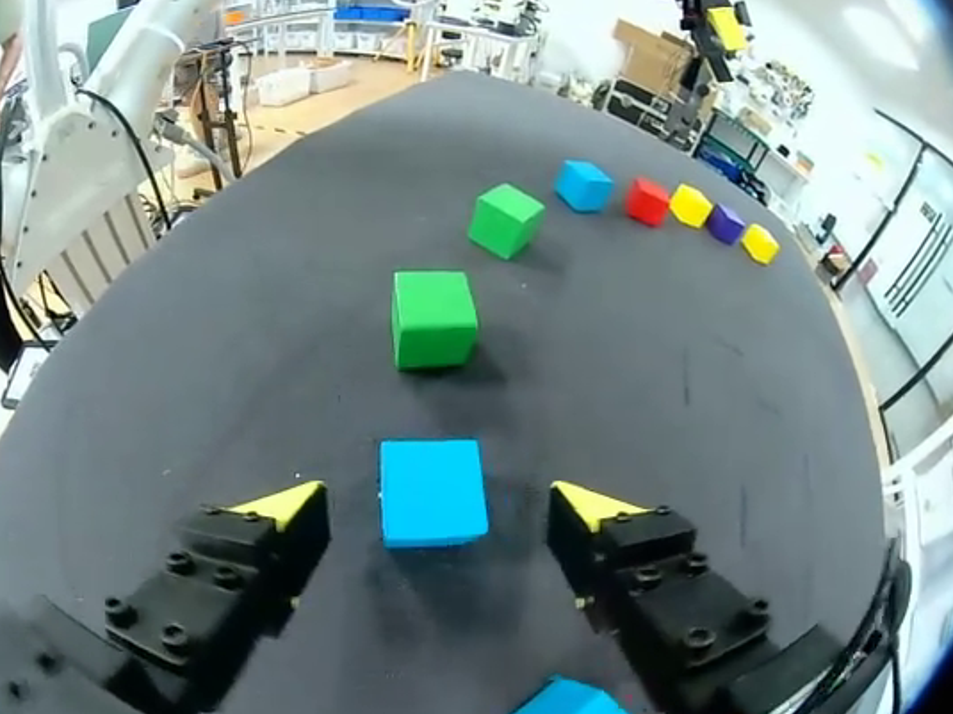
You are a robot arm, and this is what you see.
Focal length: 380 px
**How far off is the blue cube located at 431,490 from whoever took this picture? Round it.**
I'd say 10 cm.

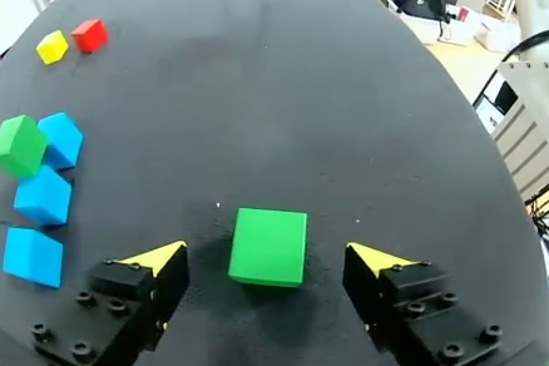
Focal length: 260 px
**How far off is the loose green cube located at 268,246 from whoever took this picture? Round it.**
I'd say 10 cm.

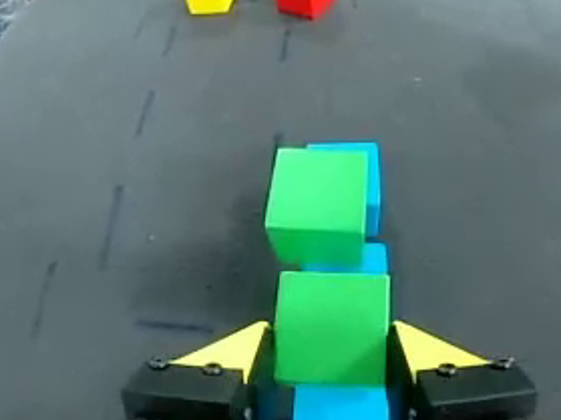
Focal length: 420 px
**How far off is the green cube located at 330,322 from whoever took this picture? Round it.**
I'd say 10 cm.

